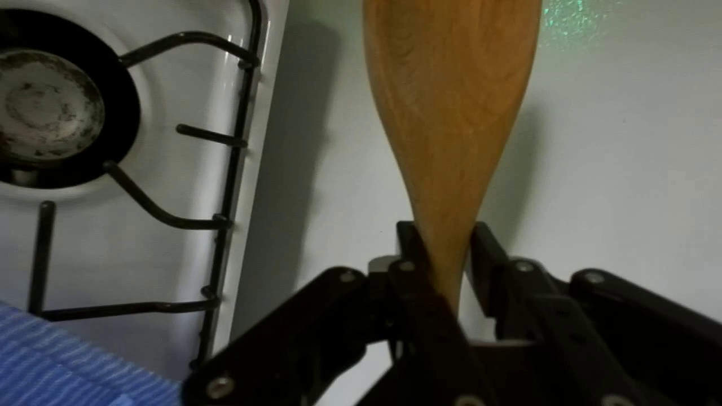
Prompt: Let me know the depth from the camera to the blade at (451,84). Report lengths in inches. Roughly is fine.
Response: 6 inches.

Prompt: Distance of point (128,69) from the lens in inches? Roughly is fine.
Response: 10 inches.

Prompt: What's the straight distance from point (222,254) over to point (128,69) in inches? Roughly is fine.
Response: 5 inches.

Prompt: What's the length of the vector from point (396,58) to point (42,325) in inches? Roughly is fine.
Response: 9 inches.

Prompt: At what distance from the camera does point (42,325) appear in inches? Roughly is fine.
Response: 9 inches.

